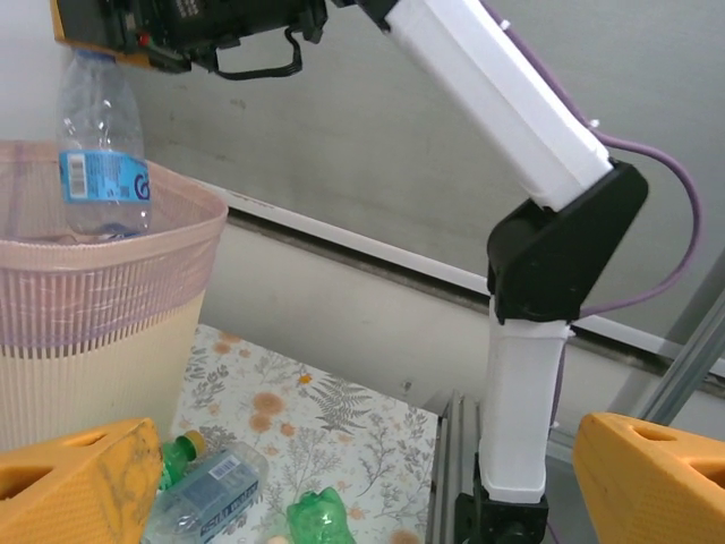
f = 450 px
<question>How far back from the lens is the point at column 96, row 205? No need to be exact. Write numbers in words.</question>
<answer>thirty-four centimetres</answer>
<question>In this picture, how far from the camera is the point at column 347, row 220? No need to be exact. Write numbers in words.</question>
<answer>seventy-eight centimetres</answer>
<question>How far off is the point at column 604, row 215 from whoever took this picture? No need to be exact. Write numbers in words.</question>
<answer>thirty-one centimetres</answer>
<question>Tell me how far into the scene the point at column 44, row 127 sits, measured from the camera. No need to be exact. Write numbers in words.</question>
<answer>seventy-two centimetres</answer>
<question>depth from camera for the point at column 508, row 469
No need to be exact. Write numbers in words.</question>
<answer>forty-one centimetres</answer>
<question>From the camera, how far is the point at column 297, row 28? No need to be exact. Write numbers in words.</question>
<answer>thirty-two centimetres</answer>
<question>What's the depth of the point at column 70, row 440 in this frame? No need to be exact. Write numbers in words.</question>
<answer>eight centimetres</answer>
